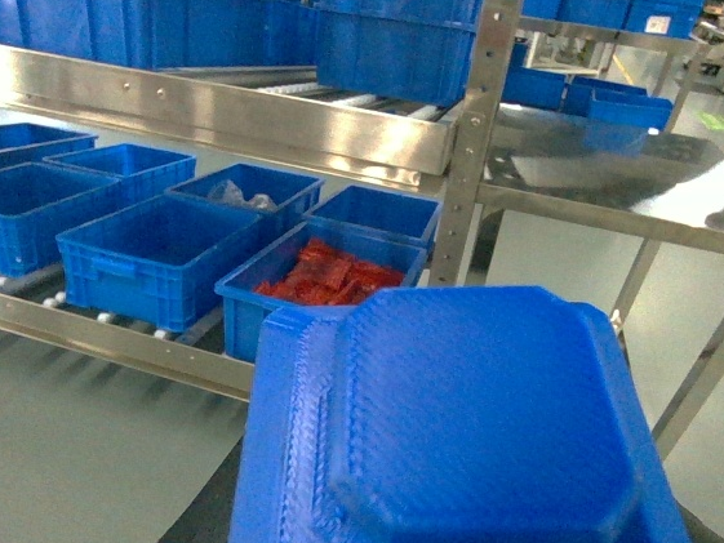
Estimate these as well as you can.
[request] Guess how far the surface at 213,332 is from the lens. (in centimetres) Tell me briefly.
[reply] Depth: 120.2 centimeters.
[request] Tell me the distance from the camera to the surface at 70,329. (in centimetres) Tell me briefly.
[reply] I'd estimate 116.5 centimeters.
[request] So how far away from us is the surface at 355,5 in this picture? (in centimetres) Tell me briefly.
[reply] 114.4 centimeters or so.
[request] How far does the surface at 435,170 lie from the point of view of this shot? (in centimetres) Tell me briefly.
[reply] That's 75.1 centimeters.
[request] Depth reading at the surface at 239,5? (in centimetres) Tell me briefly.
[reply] Estimated at 111.5 centimeters.
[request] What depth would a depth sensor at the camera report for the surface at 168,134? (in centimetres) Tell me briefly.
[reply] 83.7 centimeters or so.
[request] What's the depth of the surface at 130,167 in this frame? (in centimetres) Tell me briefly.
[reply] Roughly 201.4 centimeters.
